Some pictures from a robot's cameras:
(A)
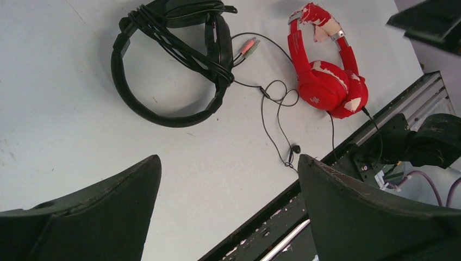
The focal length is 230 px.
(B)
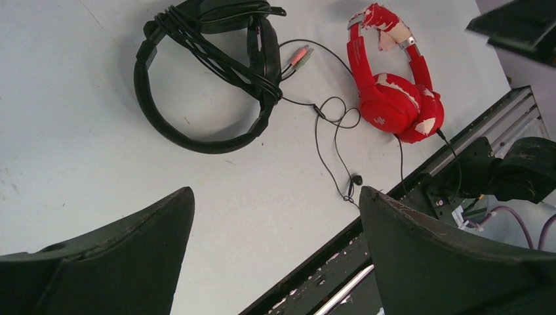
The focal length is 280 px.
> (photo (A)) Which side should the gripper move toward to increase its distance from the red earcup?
left
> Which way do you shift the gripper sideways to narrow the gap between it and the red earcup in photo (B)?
right
